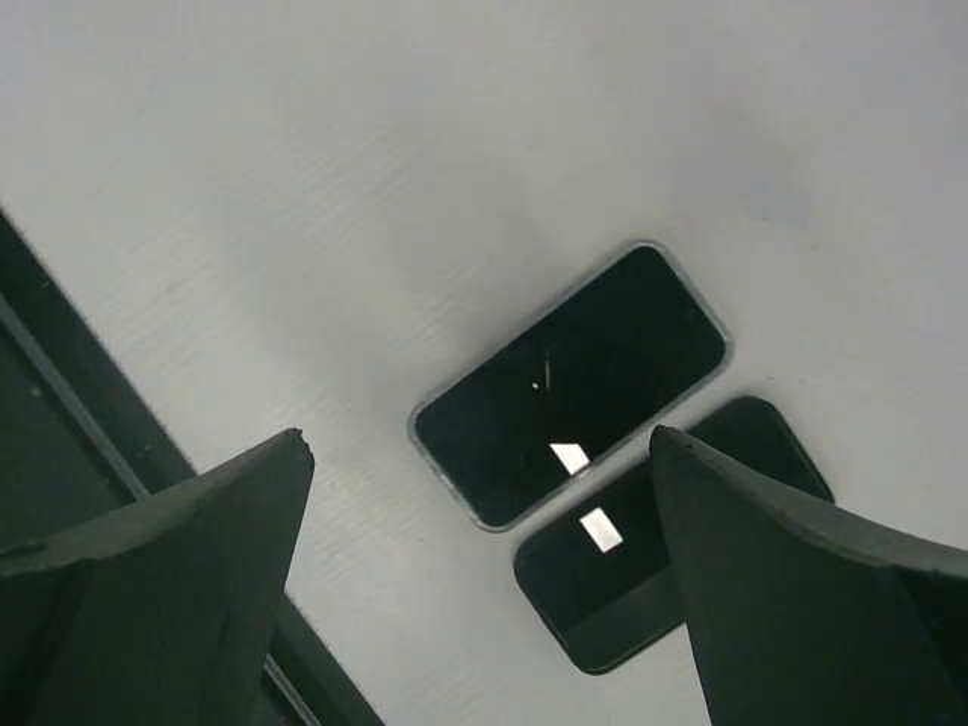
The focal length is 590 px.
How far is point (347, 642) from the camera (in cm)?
29.4
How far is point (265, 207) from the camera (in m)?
0.281
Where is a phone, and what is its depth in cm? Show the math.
Pixel: (632, 339)
Endpoints: (446, 482), (696, 293)
Span in pixels = sqrt((696 - 446)^2 + (482 - 293)^2) = 313 px
Physical span: about 14.7 cm
Depth = focal length * physical span / span in pixels = 590 * 14.7 / 313 = 27.7 cm
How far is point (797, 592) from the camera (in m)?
0.079
